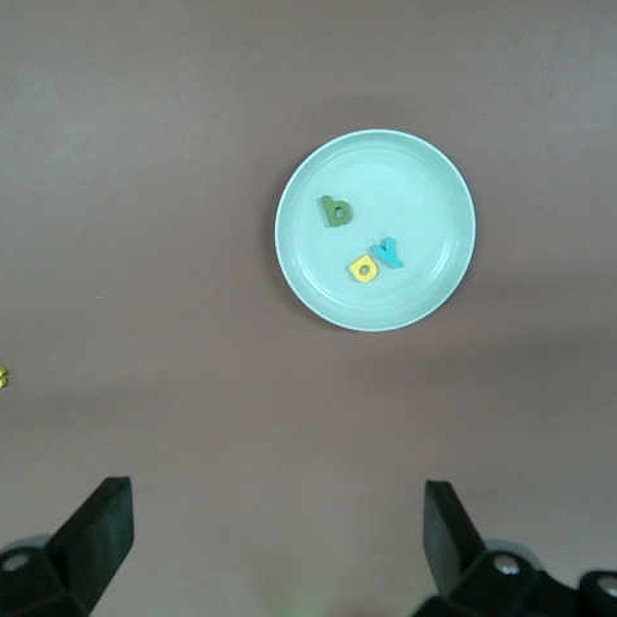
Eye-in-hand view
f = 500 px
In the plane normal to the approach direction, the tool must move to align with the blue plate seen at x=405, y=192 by 10.5 cm right and 13.9 cm up.
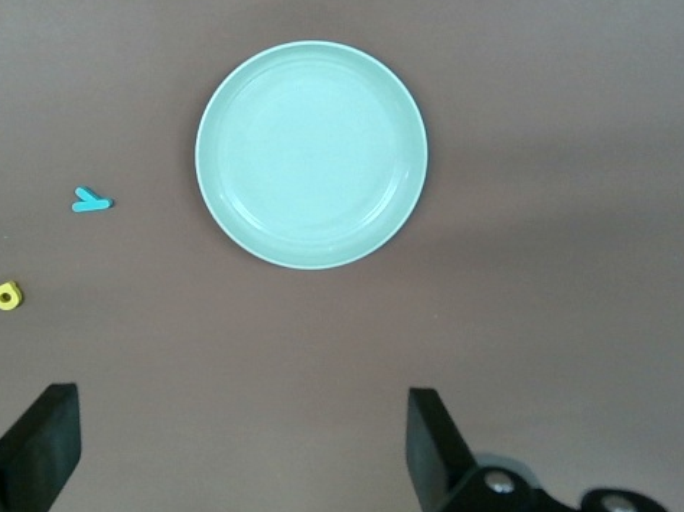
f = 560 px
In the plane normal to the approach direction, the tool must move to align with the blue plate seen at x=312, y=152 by 3.8 cm right and 6.0 cm up.
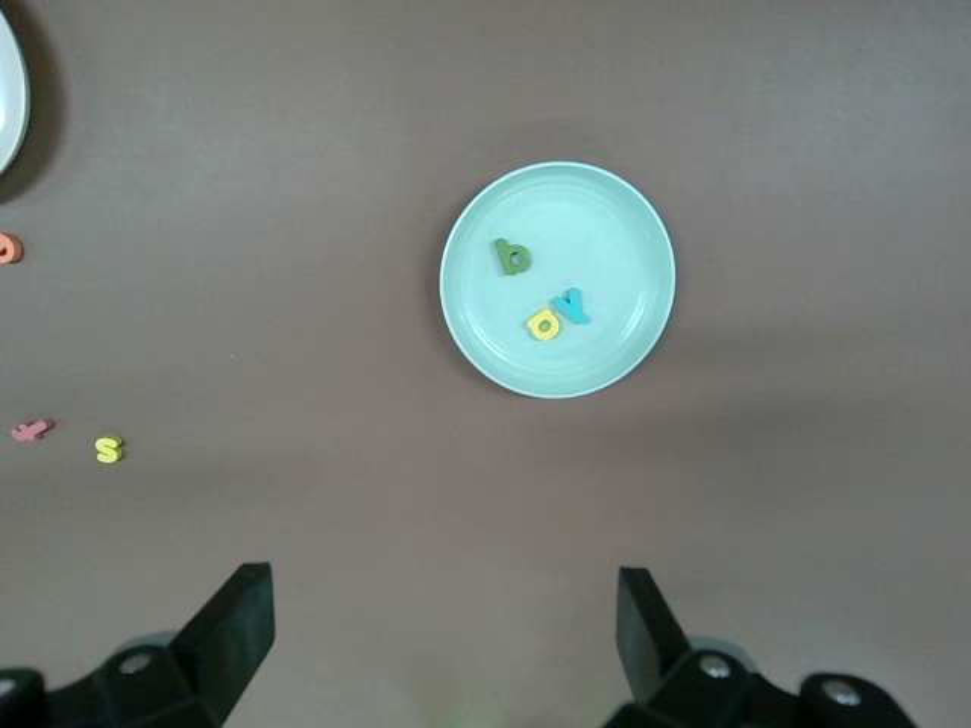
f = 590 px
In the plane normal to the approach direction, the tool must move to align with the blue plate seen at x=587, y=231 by 9.9 cm right and 13.5 cm up.
